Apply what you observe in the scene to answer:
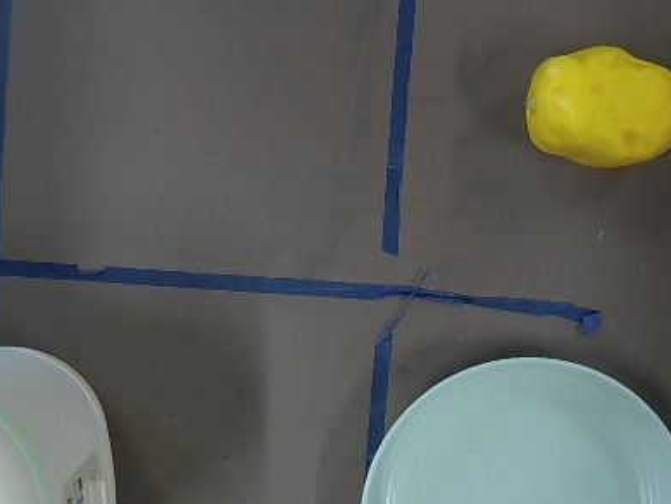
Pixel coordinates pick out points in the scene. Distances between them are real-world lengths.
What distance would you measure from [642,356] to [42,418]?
349mm

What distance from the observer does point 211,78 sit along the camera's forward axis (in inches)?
19.01

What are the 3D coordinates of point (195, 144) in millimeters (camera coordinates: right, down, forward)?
(-85, -65, 484)

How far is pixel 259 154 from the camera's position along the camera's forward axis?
1.590 ft

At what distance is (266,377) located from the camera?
48.9 centimetres

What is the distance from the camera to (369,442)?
49.2cm

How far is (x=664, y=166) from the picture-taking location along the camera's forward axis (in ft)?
1.604

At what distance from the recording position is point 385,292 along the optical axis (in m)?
0.488

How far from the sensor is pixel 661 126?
0.439m

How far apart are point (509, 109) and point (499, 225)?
70mm

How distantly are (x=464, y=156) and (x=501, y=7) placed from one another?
0.091 metres

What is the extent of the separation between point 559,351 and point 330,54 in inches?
9.02

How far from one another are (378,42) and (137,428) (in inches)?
10.96

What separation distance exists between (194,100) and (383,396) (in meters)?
0.214

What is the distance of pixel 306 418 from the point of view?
490mm

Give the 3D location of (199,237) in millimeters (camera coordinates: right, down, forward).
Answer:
(-83, -9, 486)

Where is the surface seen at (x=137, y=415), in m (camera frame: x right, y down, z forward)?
(-0.122, 0.101, 0.488)

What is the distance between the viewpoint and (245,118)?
0.484 metres
